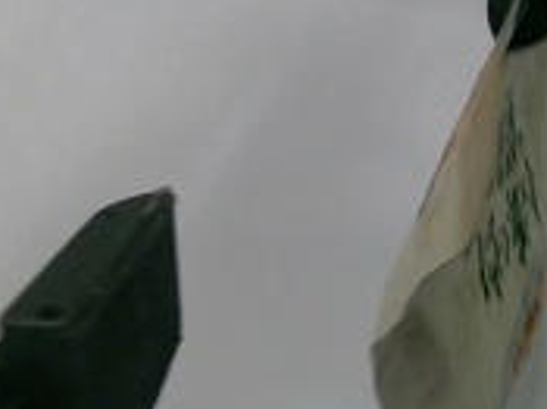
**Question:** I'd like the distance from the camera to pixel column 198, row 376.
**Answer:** The depth is 0.26 m.

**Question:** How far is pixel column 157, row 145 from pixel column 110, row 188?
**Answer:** It's about 0.03 m.

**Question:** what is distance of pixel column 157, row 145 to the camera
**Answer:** Close to 0.33 m.

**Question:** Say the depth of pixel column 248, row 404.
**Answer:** Around 0.25 m.

